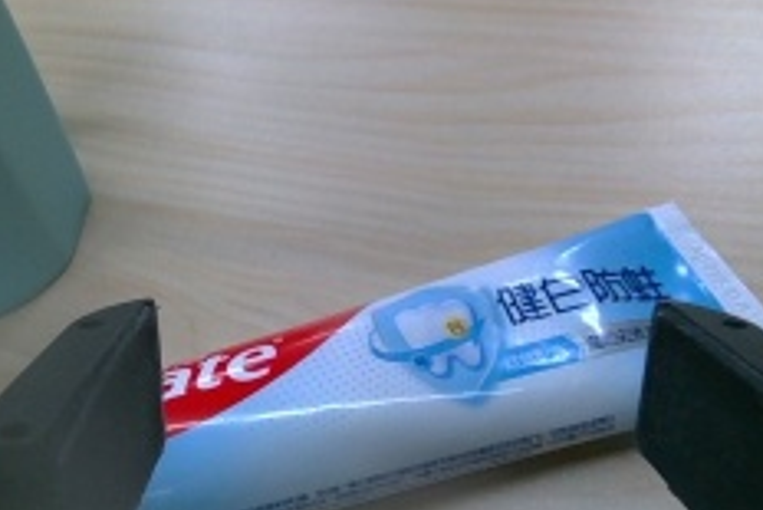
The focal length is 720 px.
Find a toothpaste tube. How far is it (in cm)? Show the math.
Position in the image: (471, 373)
Opposite edges: (402, 294), (460, 472)
Size in pixels = sqrt((460 - 402)**2 + (472 - 294)**2) = 187 px
Physical size ~ 4.1 cm
Distance = focal length * physical size / size in pixels = 720 * 4.1 / 187 = 15.8 cm
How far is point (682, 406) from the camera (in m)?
0.09
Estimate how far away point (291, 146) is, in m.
0.23
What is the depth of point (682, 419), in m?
0.09
